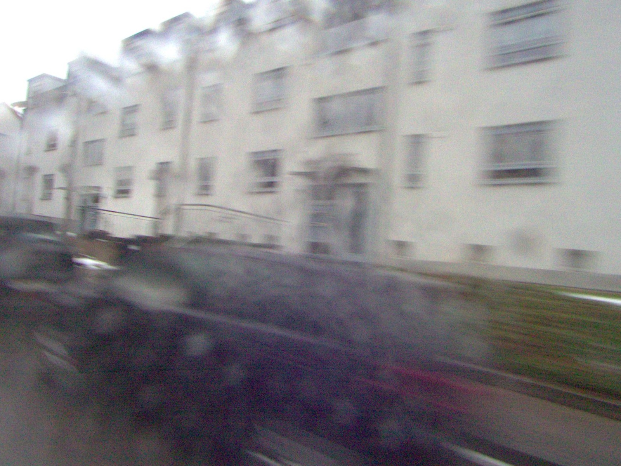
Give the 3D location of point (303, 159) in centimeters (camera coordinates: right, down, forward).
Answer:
(-23, -227, 1230)

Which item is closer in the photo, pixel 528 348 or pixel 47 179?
pixel 528 348

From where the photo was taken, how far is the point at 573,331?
15.7ft

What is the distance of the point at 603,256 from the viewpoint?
327 inches

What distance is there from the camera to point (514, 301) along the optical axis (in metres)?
5.32

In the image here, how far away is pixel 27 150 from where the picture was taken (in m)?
23.1

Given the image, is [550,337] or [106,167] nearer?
[550,337]

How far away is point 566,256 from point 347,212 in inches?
213

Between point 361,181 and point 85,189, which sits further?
point 85,189

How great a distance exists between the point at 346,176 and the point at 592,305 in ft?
12.2

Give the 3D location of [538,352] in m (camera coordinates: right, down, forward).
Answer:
(2.69, 1.36, 4.66)

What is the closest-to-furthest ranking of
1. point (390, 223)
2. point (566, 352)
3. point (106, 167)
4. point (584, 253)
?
point (566, 352)
point (584, 253)
point (390, 223)
point (106, 167)

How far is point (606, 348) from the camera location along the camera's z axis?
14.9ft

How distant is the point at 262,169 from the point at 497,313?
11.5 m

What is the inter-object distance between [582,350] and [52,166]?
81.4ft

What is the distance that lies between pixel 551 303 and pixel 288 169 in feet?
29.0

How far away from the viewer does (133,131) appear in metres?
17.4

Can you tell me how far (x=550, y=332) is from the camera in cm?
481

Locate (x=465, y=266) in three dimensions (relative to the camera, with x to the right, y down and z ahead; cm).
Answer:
(379, 80, 964)

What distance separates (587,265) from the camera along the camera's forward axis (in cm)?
860

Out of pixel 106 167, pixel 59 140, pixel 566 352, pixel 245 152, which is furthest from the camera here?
pixel 59 140

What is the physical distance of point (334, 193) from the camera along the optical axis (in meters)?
6.38

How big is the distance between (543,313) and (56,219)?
68.3 feet
